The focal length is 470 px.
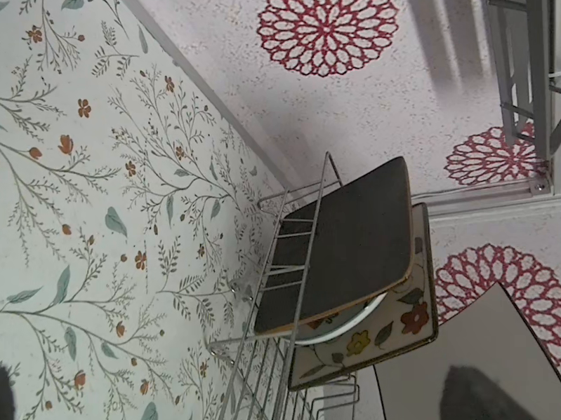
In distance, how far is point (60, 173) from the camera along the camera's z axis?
363 mm

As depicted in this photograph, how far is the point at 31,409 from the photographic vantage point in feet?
1.07

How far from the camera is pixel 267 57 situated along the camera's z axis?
0.62 m

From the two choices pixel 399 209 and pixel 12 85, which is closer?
pixel 12 85

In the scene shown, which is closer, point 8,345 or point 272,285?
point 8,345

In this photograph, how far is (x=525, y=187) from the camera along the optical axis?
87.0 cm

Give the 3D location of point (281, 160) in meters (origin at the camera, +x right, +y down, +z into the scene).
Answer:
(-0.003, -0.084, 0.828)

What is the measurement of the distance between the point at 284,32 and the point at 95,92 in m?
0.27

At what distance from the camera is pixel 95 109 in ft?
1.33

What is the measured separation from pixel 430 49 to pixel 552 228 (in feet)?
1.39

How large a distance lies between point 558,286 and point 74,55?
789 mm

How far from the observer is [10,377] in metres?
0.31

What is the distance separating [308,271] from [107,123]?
0.26 m

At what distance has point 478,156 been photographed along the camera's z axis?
814mm

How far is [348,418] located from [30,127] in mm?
725

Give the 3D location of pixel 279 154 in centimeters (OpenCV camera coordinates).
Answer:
(-0.8, -9.3, 81.3)

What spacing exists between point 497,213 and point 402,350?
1.476 feet

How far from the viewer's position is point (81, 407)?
367 mm

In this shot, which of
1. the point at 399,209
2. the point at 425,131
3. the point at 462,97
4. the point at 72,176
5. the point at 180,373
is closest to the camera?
the point at 72,176

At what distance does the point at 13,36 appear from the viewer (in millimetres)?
330

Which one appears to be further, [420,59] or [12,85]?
[420,59]

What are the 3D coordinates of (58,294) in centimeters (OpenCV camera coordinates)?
(-16.8, 5.8, 35.3)

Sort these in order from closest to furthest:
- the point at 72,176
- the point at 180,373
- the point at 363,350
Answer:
the point at 72,176
the point at 180,373
the point at 363,350
